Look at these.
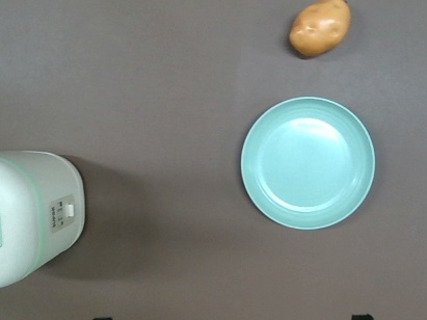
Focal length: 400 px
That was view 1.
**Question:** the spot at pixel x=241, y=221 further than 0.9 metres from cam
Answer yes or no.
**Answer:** no

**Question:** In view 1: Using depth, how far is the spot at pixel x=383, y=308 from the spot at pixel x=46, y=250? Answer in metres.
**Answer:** about 0.502 metres

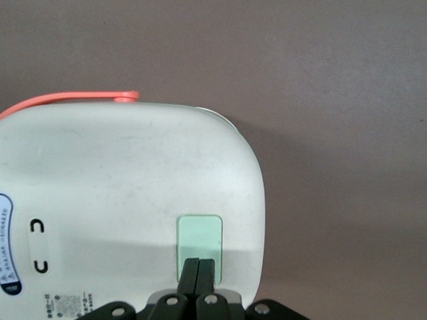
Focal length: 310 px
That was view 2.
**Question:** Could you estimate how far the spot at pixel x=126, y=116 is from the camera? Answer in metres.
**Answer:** about 0.169 metres

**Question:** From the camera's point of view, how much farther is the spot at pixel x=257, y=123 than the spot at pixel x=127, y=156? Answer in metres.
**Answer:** about 0.170 metres

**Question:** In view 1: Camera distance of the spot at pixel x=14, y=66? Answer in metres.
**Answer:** about 0.659 metres

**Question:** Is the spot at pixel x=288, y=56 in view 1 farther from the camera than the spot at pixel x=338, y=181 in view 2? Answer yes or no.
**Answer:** yes

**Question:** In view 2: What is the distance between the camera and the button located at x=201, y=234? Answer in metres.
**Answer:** about 0.170 metres

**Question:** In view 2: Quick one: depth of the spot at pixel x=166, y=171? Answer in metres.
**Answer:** about 0.165 metres

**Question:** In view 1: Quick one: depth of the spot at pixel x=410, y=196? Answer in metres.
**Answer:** about 0.585 metres

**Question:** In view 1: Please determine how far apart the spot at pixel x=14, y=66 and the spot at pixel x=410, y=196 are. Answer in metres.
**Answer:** about 0.643 metres

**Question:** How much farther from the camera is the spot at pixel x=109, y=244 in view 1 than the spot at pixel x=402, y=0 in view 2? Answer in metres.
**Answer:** 0.351 metres

